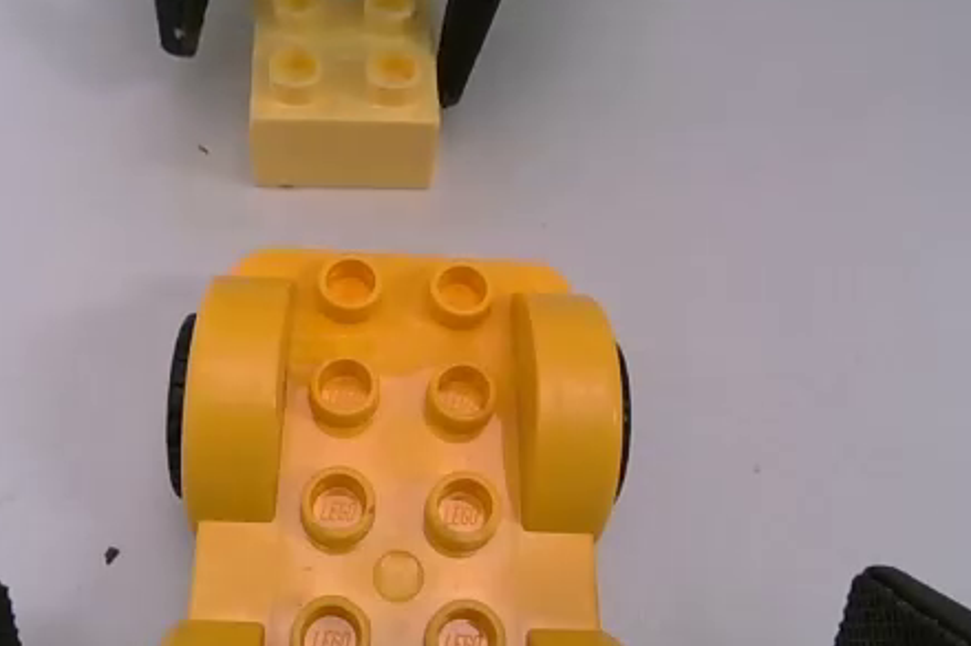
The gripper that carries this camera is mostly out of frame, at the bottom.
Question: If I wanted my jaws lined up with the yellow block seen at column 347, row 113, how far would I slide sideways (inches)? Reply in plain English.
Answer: To be in line with the yellow block seen at column 347, row 113, the fingertips should slide 0.5 in left.

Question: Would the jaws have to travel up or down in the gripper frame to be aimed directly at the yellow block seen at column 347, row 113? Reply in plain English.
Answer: To aim directly at the yellow block seen at column 347, row 113, the end effector must shift, in its own frame, up.

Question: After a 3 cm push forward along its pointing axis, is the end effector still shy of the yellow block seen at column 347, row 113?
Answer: Yes

